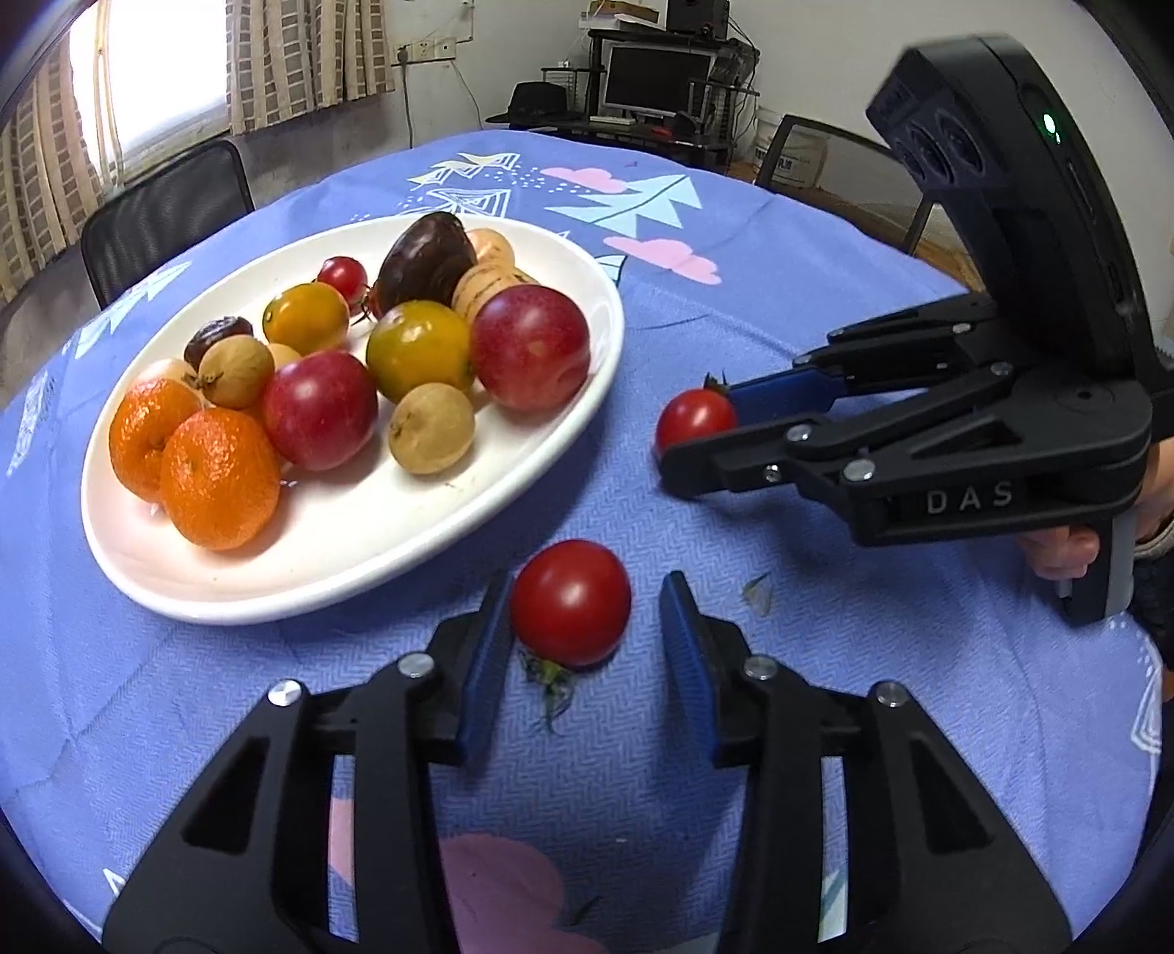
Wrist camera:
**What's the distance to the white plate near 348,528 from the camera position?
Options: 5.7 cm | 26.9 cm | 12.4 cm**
12.4 cm

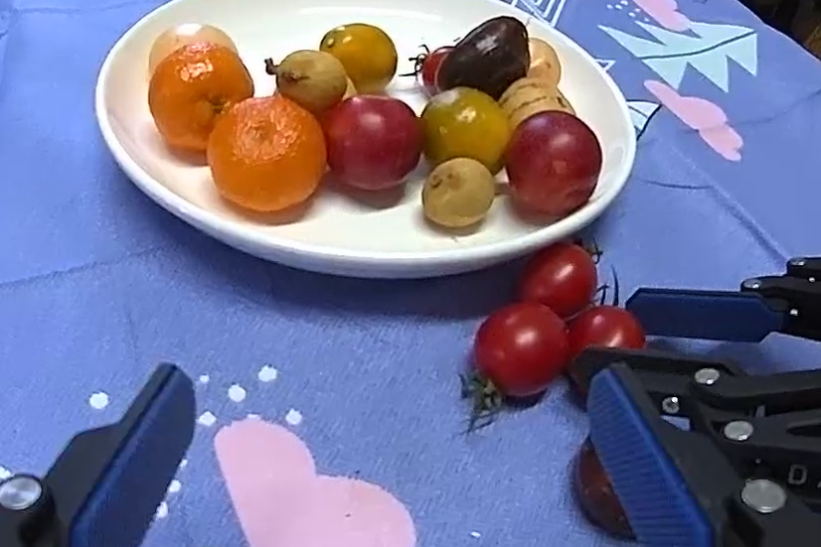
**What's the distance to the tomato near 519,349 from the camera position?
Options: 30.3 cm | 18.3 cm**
18.3 cm

